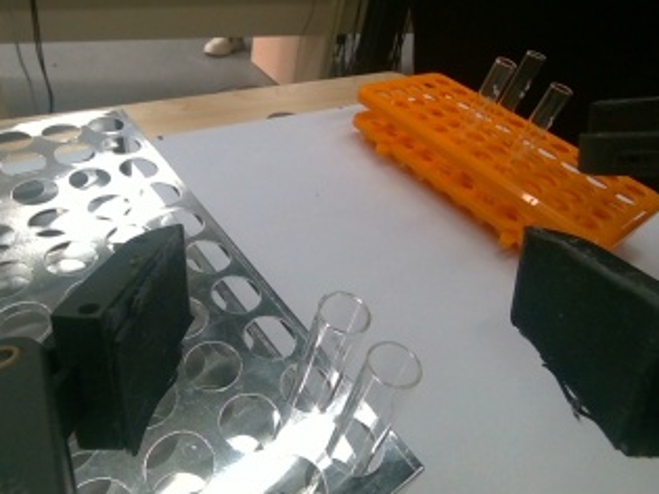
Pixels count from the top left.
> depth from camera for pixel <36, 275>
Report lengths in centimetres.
16.2 cm.
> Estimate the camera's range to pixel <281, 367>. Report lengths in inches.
6.1 in.
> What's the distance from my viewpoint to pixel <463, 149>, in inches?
14.4 in.
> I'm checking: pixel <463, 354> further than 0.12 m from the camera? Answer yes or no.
Yes.
